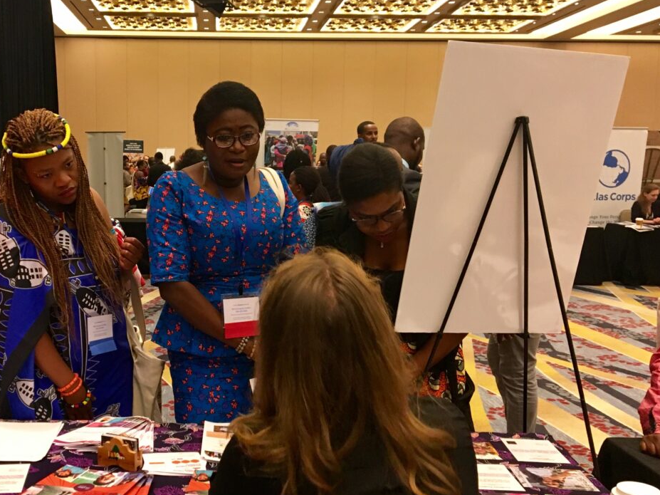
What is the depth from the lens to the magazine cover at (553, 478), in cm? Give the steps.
Edge pixels: (508, 465), (599, 490)
True size across the line of sight ≈ 20.8 cm
Apparent size = √((599 − 508)² + (490 − 465)²) = 94 px
Focal length ≈ 630 px
Distance from the camera = focal length × true size ÷ apparent size = 630 × 20.8 ÷ 94 = 139.4 cm
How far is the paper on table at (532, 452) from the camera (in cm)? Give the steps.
Edge pixels: (502, 438), (570, 463)
True size across the line of sight ≈ 17.7 cm
Apparent size = √((570 − 502)² + (463 − 438)²) = 72 px
Distance from the camera = focal length × true size ÷ apparent size = 630 × 17.7 ÷ 72 = 154.9 cm
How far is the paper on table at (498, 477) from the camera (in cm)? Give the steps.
Edge pixels: (478, 486), (524, 488)
True size across the line of sight ≈ 10.1 cm
Apparent size = √((524 − 478)² + (488 − 486)²) = 46 px
Distance from the camera = focal length × true size ÷ apparent size = 630 × 10.1 ÷ 46 = 138.3 cm
